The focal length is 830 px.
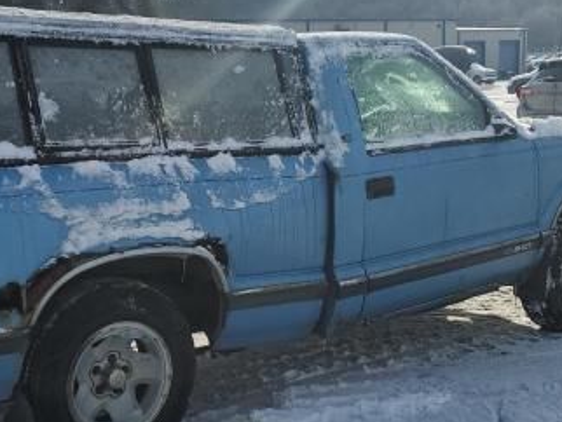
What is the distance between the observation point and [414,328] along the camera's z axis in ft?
18.0

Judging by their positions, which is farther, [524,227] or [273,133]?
[524,227]

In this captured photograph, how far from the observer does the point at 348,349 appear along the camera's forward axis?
5.00 metres

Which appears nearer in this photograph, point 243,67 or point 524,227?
point 243,67

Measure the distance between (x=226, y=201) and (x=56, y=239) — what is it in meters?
0.84

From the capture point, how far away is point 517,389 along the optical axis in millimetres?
4470

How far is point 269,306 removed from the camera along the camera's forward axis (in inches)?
154

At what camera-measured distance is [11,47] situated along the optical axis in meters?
3.20

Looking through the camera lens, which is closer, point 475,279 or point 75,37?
point 75,37

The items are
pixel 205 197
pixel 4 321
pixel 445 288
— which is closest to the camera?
pixel 4 321

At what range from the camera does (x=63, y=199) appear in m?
3.19

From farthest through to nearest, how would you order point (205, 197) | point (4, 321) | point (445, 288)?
1. point (445, 288)
2. point (205, 197)
3. point (4, 321)

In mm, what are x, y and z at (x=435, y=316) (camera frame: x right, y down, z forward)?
(1037, 720, 5807)

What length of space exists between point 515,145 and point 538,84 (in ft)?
38.8

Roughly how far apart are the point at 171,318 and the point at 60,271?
57 centimetres

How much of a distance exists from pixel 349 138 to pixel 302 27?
66782 mm

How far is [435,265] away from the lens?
4.61 m

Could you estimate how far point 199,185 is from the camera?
3617 mm

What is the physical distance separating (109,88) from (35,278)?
2.91 feet

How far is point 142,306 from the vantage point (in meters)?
3.41

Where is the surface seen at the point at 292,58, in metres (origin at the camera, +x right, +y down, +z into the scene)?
(0.05, -0.75, 4.18)

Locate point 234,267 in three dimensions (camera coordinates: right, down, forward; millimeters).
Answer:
(-209, 255, 3748)

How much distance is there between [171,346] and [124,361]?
21 cm
